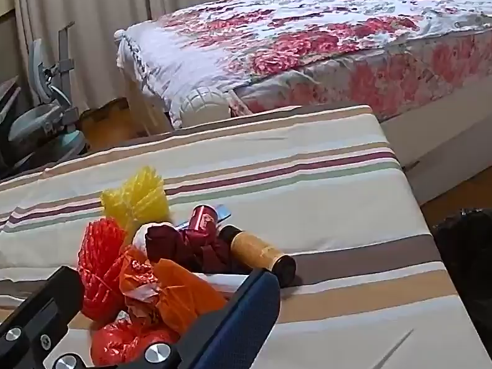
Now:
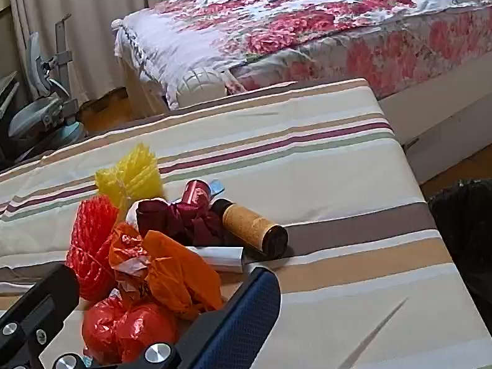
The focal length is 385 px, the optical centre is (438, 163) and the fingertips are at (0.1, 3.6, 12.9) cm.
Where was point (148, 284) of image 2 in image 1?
[159, 311]
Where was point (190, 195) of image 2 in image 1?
[198, 220]
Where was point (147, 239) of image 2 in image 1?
[158, 266]
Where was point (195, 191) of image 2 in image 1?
[203, 217]
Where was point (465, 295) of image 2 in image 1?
[468, 326]
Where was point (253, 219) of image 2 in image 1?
[262, 248]
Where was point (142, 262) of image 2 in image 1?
[154, 289]
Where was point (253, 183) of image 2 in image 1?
[259, 209]
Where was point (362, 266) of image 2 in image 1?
[369, 297]
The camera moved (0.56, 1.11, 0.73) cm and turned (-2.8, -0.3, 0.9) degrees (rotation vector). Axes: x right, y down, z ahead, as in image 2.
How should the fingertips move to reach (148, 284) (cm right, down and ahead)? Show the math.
Same point in image 1: (159, 311)
Lens distortion: too large to triangulate
Depth by eye ≈ 16.6 cm
Right of the camera ≈ -16.7 cm
Down from the camera ≈ 7.0 cm
From the fingertips = (right, down, depth) - fingertips = (-16.7, 7.0, 16.6) - (0.1, 3.6, 12.9) = (-16.8, 3.4, 3.7) cm
Would closing now pinch that exact spot? no
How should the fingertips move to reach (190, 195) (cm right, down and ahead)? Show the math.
Same point in image 1: (198, 220)
Lens distortion: too large to triangulate
Depth by eye ≈ 25.8 cm
Right of the camera ≈ -19.7 cm
Down from the camera ≈ 2.5 cm
From the fingertips = (right, down, depth) - fingertips = (-19.7, 2.5, 25.8) - (0.1, 3.6, 12.9) = (-19.8, -1.1, 12.9) cm
Would closing now pinch that exact spot? no
